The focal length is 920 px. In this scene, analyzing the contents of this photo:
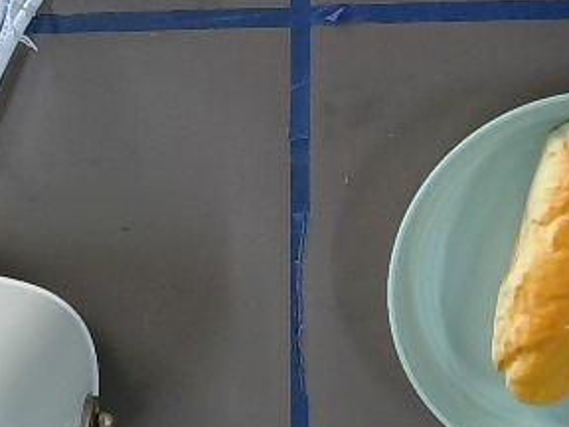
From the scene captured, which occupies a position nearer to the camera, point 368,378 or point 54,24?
point 54,24

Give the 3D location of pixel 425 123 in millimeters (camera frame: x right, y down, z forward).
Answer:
(72, -46, 473)

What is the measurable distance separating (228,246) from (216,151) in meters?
0.05

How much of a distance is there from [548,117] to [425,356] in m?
0.14

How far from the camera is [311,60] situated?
1.524 ft

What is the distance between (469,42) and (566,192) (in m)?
0.09

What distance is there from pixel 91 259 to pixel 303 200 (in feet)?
0.38

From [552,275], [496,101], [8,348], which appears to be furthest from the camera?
[496,101]

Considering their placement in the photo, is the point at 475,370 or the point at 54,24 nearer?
the point at 54,24

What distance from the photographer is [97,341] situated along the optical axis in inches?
19.46

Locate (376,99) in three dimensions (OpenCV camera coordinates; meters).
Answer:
(0.046, -0.058, 0.470)

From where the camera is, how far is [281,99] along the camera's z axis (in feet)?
1.54

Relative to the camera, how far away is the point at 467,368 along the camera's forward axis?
492 millimetres

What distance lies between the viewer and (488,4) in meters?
0.46

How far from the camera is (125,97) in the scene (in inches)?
18.38

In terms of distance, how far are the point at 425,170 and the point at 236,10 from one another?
0.13 metres

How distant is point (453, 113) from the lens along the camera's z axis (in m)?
0.47

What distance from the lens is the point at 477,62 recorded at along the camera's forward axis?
18.37 inches

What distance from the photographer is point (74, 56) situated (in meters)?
0.46

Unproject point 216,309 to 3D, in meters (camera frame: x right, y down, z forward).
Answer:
(-0.036, 0.051, 0.492)

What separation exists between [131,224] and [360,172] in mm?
123

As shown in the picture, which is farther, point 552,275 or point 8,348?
point 552,275

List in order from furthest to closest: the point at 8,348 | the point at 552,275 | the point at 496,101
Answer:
1. the point at 496,101
2. the point at 552,275
3. the point at 8,348
